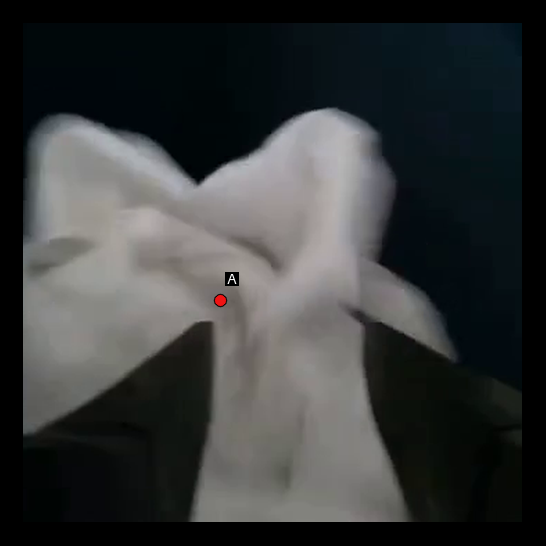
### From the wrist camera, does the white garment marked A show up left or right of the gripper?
Left

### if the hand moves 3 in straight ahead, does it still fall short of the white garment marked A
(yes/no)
No

